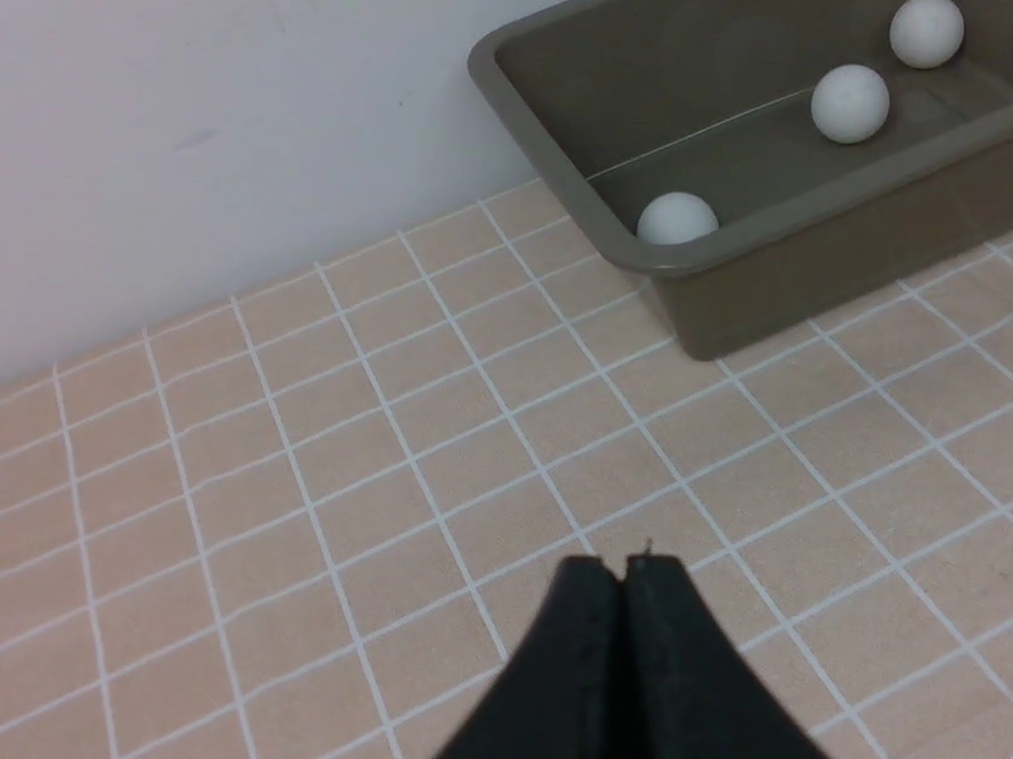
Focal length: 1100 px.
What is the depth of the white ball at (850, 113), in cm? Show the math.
True span ≈ 4.0 cm
Endpoints: (850, 65), (850, 143)
Span in pixels = 143 − 65 = 78 px
Depth = focal length × true span / span in pixels = 1100 × 4.0 / 78 = 56.4 cm
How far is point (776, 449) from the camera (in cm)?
45.6
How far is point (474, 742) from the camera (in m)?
0.080
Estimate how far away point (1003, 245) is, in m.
0.520
